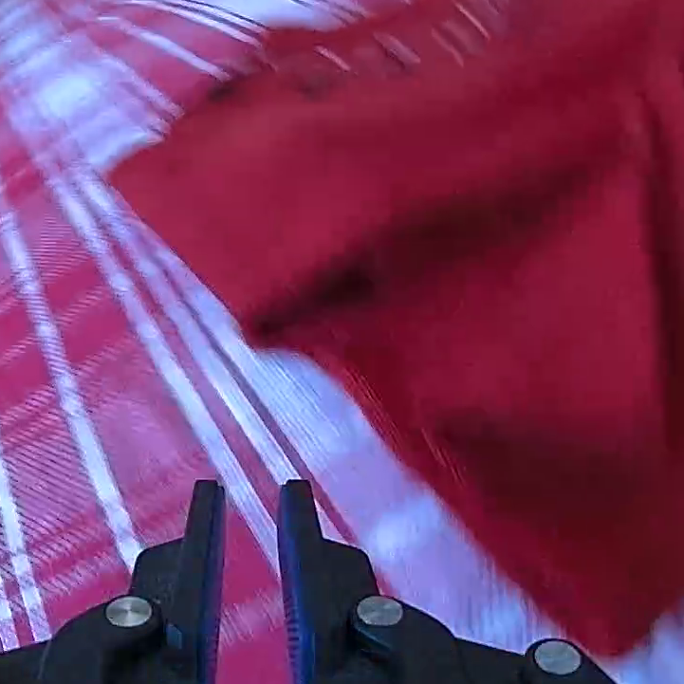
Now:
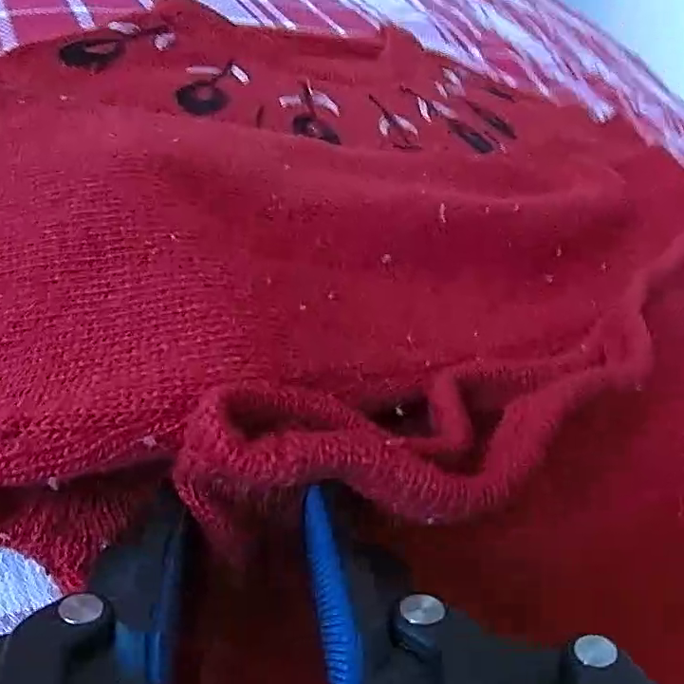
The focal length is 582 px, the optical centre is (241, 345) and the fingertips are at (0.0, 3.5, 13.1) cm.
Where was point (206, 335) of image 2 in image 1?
[368, 198]
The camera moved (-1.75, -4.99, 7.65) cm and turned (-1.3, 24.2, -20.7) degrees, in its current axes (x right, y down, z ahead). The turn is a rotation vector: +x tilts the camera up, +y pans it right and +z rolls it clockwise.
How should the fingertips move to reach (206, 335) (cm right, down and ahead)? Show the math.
Same point in image 1: (368, 198)
Lens distortion: small
Corrected for the turn = (368, 198) rotated by (1.3, -24.2, 20.7) degrees = (170, 197)
Disparity in y = 197 - 335 = -138 px
Pixels from centre = 197 - 345 = -148 px
Depth = (focal length × move down - pixels from centre × move ahead) / disparity = (582 × (-4.99) - (-148) × 7.65) / (-138) = (-2904.18 - (-1132.2)) / (-138) = -1771.98 / (-138) = 12.8 cm
Right of the camera = (x - centre x) × depth / focal length = (206 - 241) × 12.8 / 582 = -0.8 cm
Down from the camera = (y - centre y) × depth / focal length = (335 - 345) × 12.8 / 582 = -0.2 cm
From the fingertips = (right, down, depth) - fingertips = (-0.8, -0.2, 12.8) - (0.0, 3.5, 13.1) = (-0.8, -3.7, -0.3) cm
Is that point where the fingertips would close? no
